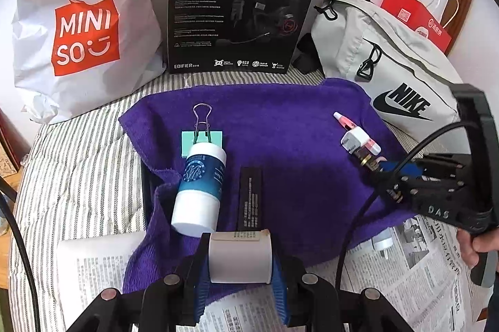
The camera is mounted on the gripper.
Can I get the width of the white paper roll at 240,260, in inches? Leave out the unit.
1.2
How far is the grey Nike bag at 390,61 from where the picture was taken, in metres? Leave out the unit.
0.236
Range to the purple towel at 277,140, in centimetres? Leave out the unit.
24.1
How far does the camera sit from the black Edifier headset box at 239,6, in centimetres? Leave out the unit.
21.5
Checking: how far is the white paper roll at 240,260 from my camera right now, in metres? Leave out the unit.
0.098
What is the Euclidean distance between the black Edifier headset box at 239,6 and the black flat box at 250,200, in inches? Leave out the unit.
10.5
